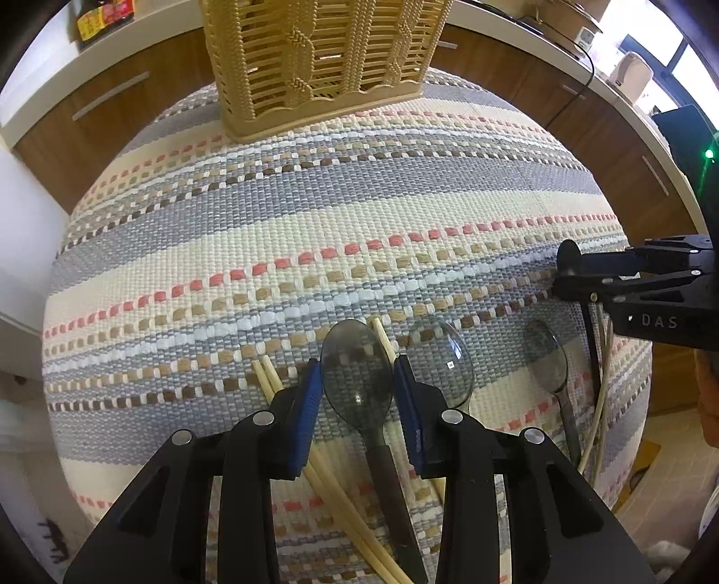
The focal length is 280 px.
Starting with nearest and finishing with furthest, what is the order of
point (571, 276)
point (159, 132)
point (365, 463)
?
point (365, 463) → point (571, 276) → point (159, 132)

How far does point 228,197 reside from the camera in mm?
168

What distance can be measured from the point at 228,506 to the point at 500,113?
355 mm

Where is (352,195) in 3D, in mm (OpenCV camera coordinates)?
(-5, -70, 177)

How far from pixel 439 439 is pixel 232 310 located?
0.425ft

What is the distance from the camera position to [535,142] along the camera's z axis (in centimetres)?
21.5

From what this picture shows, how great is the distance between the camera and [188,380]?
0.132m

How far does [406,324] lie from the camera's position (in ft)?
0.514

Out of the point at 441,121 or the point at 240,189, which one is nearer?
the point at 240,189

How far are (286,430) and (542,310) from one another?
0.183 meters

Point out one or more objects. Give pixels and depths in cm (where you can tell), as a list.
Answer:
- striped cloth (314,234): 16.7 cm
- smoky see-through spoon (357,373)
- clear spoon (443,359)
- tan woven basket (314,67)

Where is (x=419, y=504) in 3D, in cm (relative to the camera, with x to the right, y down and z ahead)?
(3.5, 11.8, 12.3)

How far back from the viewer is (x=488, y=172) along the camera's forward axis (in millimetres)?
194

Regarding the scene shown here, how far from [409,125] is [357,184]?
80 millimetres

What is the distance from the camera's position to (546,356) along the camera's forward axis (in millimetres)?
158

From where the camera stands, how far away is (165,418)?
123mm

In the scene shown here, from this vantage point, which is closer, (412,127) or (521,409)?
(521,409)

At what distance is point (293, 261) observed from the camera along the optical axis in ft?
0.526
